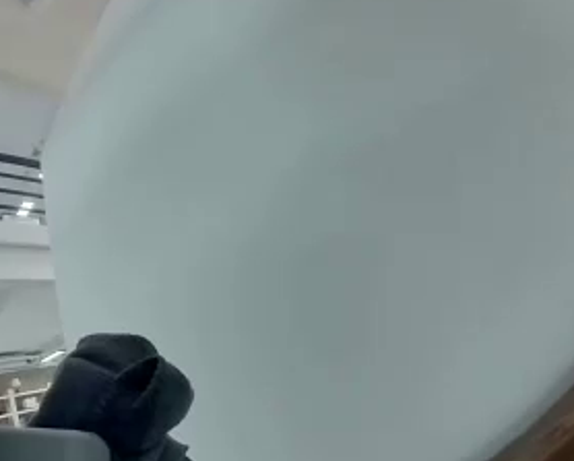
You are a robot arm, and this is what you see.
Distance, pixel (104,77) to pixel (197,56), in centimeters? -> 27.2 centimeters
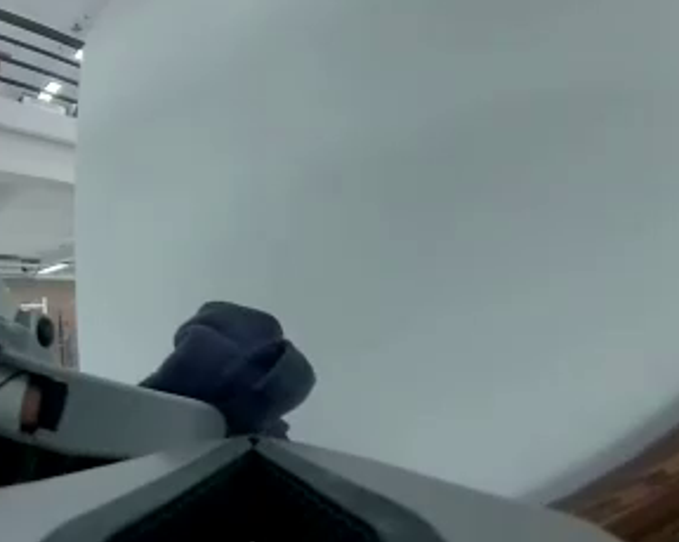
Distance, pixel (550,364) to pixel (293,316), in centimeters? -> 23.8 centimeters
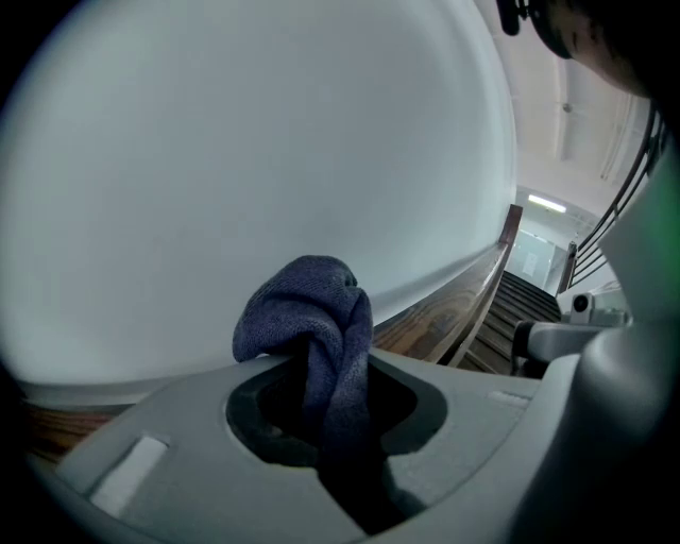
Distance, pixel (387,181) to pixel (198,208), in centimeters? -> 14.1 centimeters
